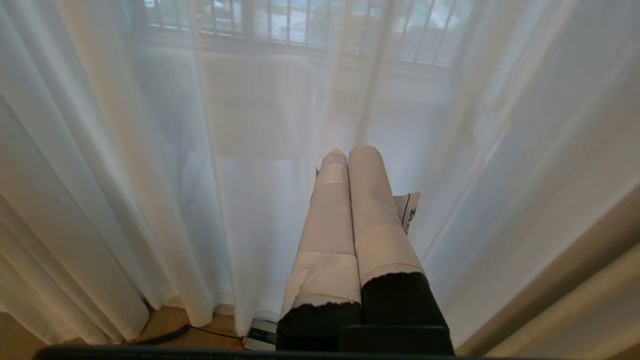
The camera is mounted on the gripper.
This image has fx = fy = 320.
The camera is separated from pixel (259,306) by 1.012 meters.
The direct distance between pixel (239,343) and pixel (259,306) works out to 0.168 meters.
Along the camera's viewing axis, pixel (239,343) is 1.059 meters out.
